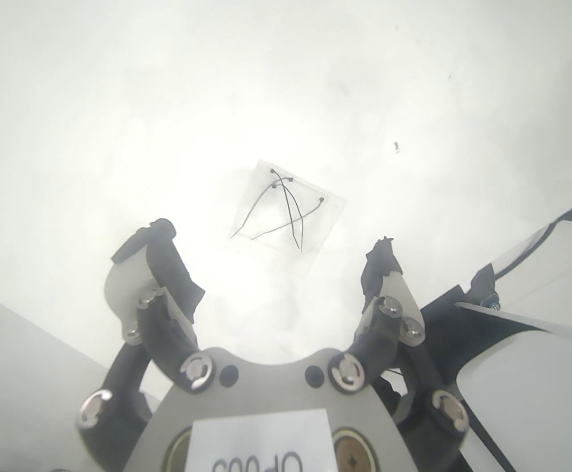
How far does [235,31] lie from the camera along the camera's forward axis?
0.182 m

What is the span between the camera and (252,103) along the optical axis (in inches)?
7.85

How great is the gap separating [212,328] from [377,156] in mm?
301

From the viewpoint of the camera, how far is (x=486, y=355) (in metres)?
0.271

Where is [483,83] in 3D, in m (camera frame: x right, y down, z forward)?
(0.211, -0.152, 0.202)

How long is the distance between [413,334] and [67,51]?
0.337 metres

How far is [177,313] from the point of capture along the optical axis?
82 millimetres

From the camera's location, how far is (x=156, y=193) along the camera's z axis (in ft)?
0.726

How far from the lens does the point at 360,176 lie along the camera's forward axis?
224 millimetres

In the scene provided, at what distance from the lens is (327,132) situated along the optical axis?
21.0cm

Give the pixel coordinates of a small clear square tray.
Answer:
(328,210)

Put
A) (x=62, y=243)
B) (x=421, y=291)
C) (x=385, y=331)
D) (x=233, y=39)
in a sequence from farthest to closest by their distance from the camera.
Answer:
(x=421, y=291)
(x=62, y=243)
(x=233, y=39)
(x=385, y=331)

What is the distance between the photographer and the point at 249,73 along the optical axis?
0.192 m

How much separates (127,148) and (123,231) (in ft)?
0.304

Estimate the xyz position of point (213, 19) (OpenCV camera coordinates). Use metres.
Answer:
(-0.055, -0.193, 0.179)

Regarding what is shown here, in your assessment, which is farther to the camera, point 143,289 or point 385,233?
point 385,233

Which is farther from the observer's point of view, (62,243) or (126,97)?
(62,243)

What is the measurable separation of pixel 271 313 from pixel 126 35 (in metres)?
0.330
